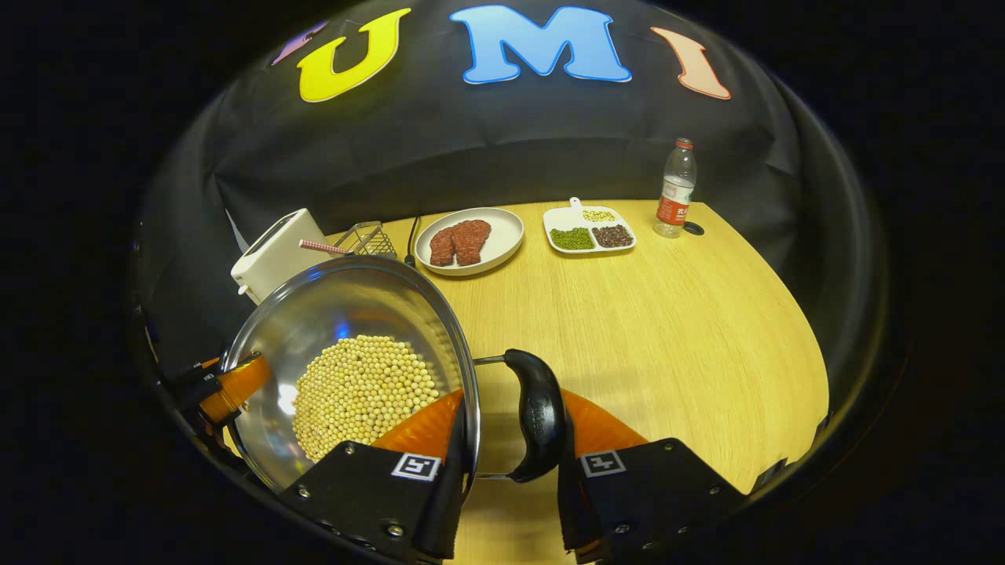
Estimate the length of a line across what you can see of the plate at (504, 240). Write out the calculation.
Physical size ≈ 20.6 cm
Opposite edges: (415, 254), (523, 230)
Size in the image = √((523 - 415)² + (254 - 230)²) = 111 px
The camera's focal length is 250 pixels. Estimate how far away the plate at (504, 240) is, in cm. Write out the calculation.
Depth = focal length × physical size / size in the image = 250 × 20.6 / 111 = 46.4 cm
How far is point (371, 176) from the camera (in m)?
0.49
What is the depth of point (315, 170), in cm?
45.9
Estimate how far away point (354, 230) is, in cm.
40.5
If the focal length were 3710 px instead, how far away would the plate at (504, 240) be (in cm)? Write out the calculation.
Depth = focal length × physical size / size in the image = 3710 × 20.6 / 111 = 688.5 cm
